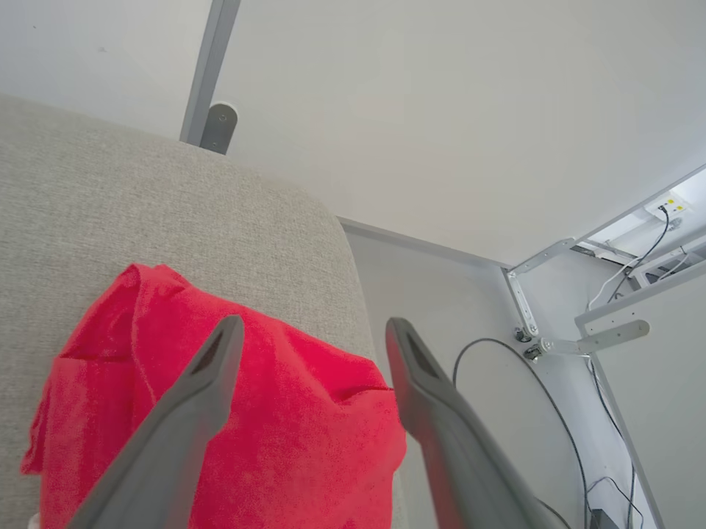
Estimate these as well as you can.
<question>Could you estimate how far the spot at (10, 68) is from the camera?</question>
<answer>Approx. 0.356 m.</answer>
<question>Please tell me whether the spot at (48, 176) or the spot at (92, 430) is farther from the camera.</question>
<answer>The spot at (48, 176).</answer>
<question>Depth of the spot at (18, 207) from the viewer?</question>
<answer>Approx. 0.212 m.</answer>
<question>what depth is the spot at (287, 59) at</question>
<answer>Approx. 0.494 m.</answer>
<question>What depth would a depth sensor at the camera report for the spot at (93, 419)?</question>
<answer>Approx. 0.142 m.</answer>
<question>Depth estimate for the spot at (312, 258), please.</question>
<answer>Approx. 0.334 m.</answer>
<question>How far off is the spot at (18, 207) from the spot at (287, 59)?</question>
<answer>Approx. 0.398 m.</answer>
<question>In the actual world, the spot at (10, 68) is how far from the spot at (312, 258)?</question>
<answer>Approx. 0.415 m.</answer>
